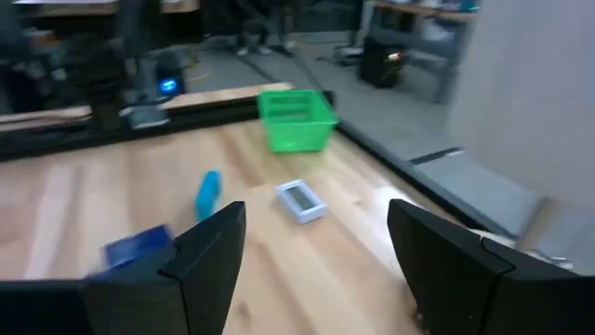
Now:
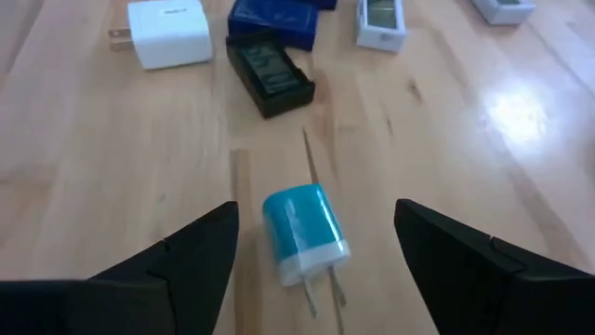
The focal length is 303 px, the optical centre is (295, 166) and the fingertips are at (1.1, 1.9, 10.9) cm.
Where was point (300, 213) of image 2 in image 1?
out of view
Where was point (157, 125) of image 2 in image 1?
out of view
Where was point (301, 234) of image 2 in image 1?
out of view
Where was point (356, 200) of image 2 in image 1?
out of view
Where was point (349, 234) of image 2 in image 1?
out of view
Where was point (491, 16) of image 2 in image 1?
[297, 220]
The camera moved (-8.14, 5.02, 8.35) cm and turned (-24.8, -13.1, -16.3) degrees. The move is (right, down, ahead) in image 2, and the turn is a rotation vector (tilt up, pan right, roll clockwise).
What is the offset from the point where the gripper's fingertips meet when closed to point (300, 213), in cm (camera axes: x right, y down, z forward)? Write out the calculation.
In image 1: out of view, so can't triangulate
Depth ~ 12.7 cm
Right of the camera = (x - centre x) * depth / focal length = (300 - 295) * 12.7 / 303 = 0.2 cm
Down from the camera = (y - centre y) * depth / focal length = (213 - 166) * 12.7 / 303 = 2.0 cm
Offset = (right, down, depth) - fingertips = (0.2, 2.0, 12.7) - (1.1, 1.9, 10.9) = (-0.9, 0.1, 1.8) cm
If I closed now, would that point be between the fingertips? no
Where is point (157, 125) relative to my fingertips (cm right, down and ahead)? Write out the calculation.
In image 1: out of view, so can't triangulate
Depth ~ 17.8 cm
Right of the camera = (x - centre x) * depth / focal length = (157 - 295) * 17.8 / 303 = -8.1 cm
Down from the camera = (y - centre y) * depth / focal length = (125 - 166) * 17.8 / 303 = -2.4 cm
Offset = (right, down, depth) - fingertips = (-8.1, -2.4, 17.8) - (1.1, 1.9, 10.9) = (-9.2, -4.3, 6.9) cm
If I closed now, would that point be between the fingertips? no
